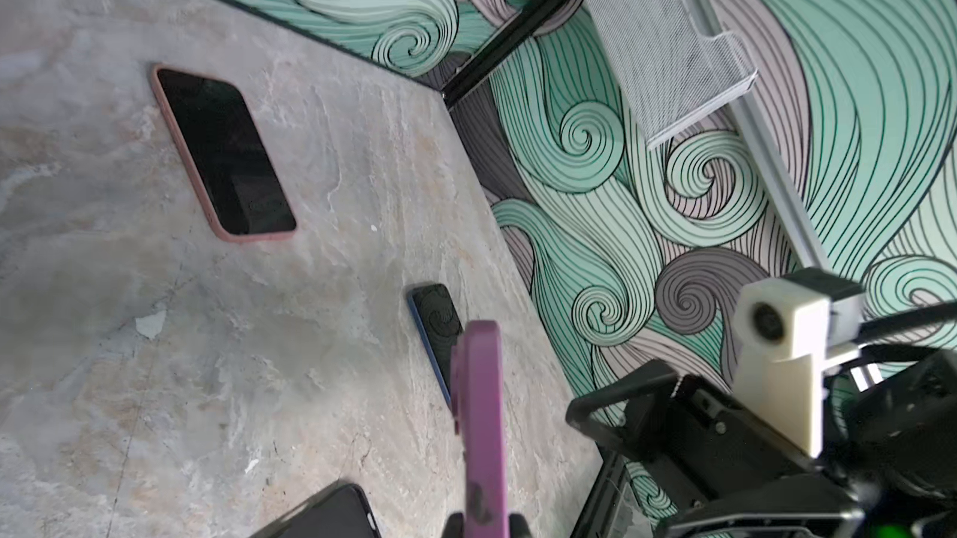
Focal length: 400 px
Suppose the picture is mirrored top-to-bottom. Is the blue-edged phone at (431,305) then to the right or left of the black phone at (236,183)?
right
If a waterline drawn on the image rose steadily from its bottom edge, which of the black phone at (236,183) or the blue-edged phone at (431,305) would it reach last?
the black phone
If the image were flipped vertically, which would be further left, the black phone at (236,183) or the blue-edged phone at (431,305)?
the black phone
